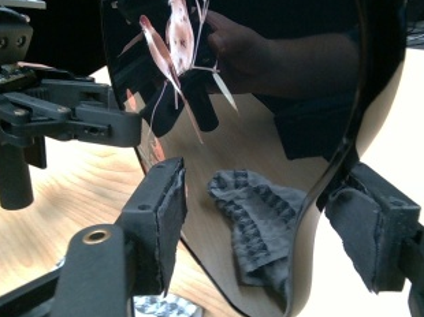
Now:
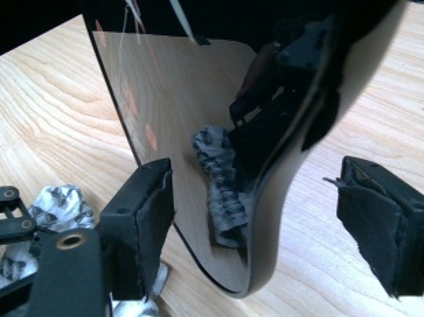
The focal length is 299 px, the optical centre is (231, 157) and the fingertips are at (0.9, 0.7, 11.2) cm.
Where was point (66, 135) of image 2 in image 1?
[86, 190]
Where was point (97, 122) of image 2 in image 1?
[115, 175]
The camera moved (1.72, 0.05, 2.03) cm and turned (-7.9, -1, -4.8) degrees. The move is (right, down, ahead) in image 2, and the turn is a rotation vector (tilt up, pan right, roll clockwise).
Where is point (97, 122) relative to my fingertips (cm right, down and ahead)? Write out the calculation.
Match in image 1: (115, 175)
Lens distortion: small
Corrected for the turn = (115, 175) rotated by (7.9, 1, 4.8) degrees = (121, 124)
Disparity in x = 121 − 97 = 24 px
Pixels from centre = 121 − 231 = -110 px
Depth = (focal length × move right − pixels from centre × move ahead) / disparity = (299 × 1.72 − (-110) × 2.03) / 24 = (514.28 − (-223.3)) / 24 = 737.58 / 24 = 30.7 cm
Right of the camera = (x − centre x) × depth / focal length = (97 − 231) × 30.7 / 299 = -13.8 cm
Down from the camera = (y − centre y) × depth / focal length = (122 − 157) × 30.7 / 299 = -3.6 cm
From the fingertips = (right, down, depth) − fingertips = (-13.8, -3.6, 30.7) − (0.9, 0.7, 11.2) = (-14.7, -4.3, 19.5) cm
Would closing now pinch that exact spot? no
